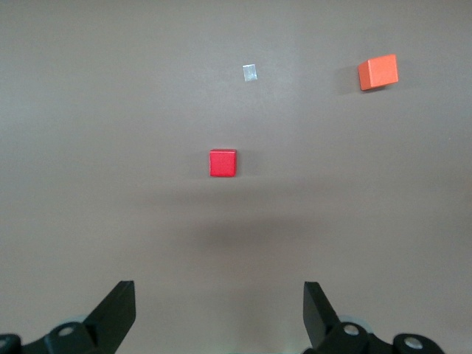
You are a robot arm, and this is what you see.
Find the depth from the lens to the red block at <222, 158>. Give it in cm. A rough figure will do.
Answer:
The depth is 54 cm.
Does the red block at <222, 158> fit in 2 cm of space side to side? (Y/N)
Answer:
N.
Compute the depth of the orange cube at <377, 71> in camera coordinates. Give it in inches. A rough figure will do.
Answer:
The camera is 20 in from the orange cube at <377, 71>.
